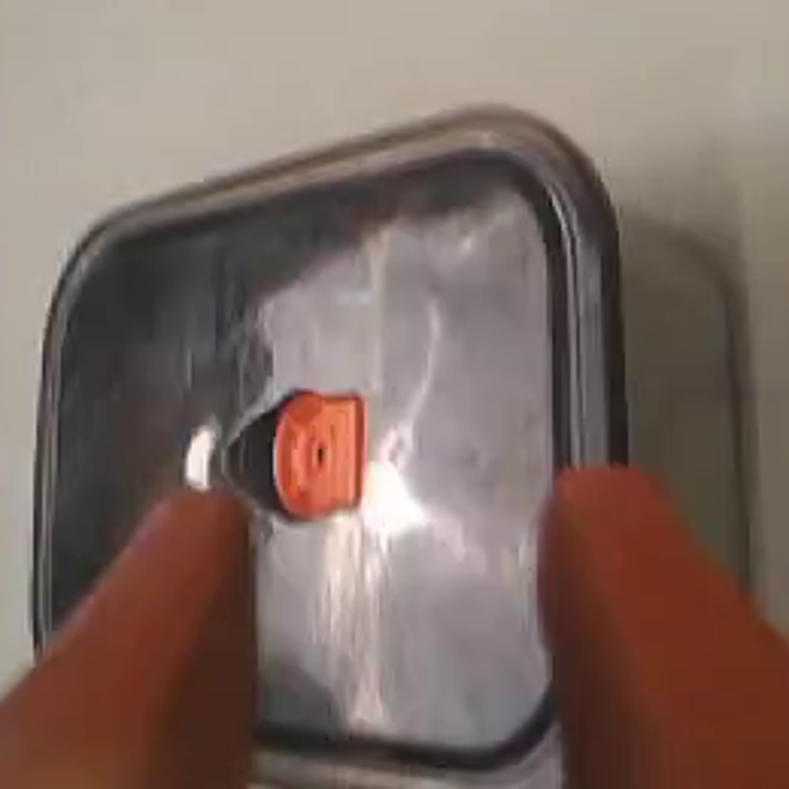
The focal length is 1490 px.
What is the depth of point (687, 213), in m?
0.41
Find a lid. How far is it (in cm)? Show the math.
Position in the image: (341, 438)
Edges: (289, 392), (289, 520)
Size in pixels = 520 - 392 = 128 px
Real size ≈ 3.1 cm
Depth = focal length · real size / size in pixels = 1490 · 3.1 / 128 = 36.1 cm
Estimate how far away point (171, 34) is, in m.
0.62
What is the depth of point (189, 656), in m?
0.09
